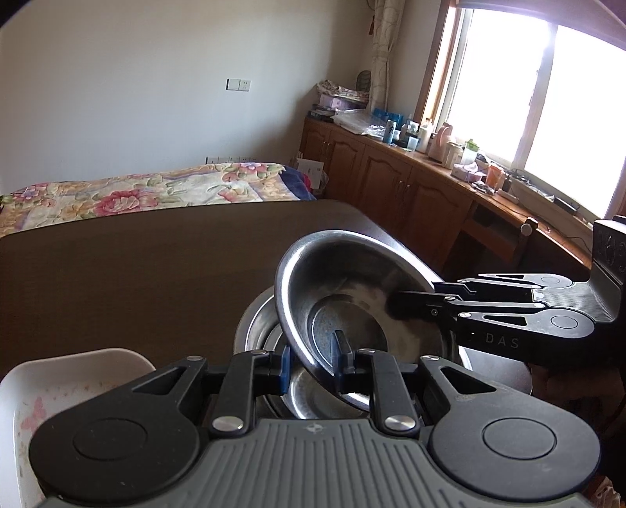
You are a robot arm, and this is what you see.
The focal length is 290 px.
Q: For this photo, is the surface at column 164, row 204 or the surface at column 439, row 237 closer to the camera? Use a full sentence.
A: In this photo, of the surface at column 164, row 204 and the surface at column 439, row 237, the one closer to the camera is the surface at column 164, row 204.
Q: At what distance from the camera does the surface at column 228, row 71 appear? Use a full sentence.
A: The camera sees the surface at column 228, row 71 at a depth of 1.56 m.
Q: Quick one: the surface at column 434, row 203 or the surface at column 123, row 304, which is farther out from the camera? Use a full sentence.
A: Of the surface at column 123, row 304 and the surface at column 434, row 203, the more remote from the camera is the surface at column 434, row 203.
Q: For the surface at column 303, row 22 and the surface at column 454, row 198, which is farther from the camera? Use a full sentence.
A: Between the surface at column 303, row 22 and the surface at column 454, row 198, the one lying at greater depth is the surface at column 303, row 22.
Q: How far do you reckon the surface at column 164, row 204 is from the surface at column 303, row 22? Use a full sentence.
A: The distance of the surface at column 164, row 204 from the surface at column 303, row 22 is about 1.72 m.
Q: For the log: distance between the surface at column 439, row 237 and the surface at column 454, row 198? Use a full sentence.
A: Between the surface at column 439, row 237 and the surface at column 454, row 198, the distance is 0.20 m.
